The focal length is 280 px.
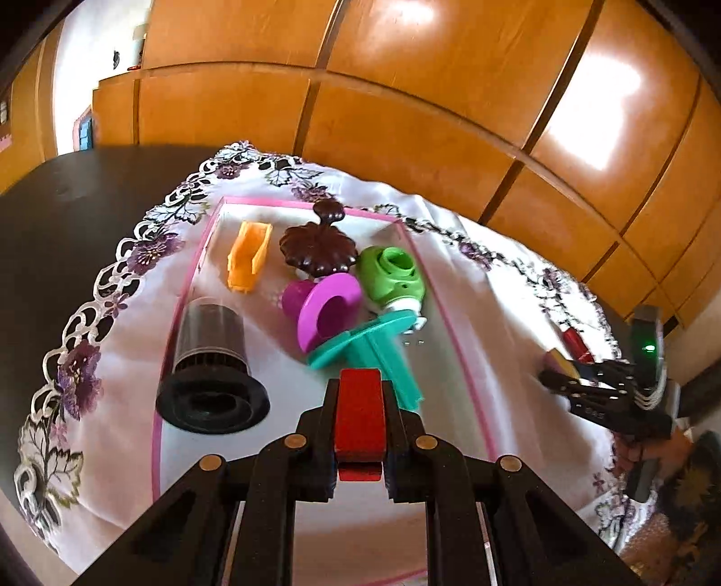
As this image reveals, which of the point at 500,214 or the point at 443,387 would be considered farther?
the point at 500,214

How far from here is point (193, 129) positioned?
1.208 feet

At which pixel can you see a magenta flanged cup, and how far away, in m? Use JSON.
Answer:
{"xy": [324, 306], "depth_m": 0.176}

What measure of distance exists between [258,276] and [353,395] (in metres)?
0.144

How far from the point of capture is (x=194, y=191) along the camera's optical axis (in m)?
0.270

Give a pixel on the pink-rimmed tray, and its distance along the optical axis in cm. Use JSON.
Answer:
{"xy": [439, 368], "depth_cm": 20.3}

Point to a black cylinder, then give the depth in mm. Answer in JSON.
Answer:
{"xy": [209, 365], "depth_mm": 111}

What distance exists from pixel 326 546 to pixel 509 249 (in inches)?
19.51

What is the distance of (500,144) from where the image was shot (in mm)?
376

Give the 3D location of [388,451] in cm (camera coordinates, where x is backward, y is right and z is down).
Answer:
(-7.4, 0.9, 4.0)

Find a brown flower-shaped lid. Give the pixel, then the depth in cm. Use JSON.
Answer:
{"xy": [317, 243], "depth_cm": 20.4}

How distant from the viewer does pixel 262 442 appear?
140mm

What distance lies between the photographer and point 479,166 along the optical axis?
0.415m

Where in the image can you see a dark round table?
(67, 216)

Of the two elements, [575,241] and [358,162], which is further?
[575,241]

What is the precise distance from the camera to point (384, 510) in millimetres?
133

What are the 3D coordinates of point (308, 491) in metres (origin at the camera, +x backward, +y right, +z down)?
(-0.061, -0.013, 0.046)

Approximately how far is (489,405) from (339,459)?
178mm

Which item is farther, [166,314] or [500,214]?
[500,214]

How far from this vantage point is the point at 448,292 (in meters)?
0.285

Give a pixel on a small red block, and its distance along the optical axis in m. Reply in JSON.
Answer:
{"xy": [360, 414], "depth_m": 0.087}

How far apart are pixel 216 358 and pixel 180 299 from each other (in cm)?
6.4

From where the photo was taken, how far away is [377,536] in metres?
0.121
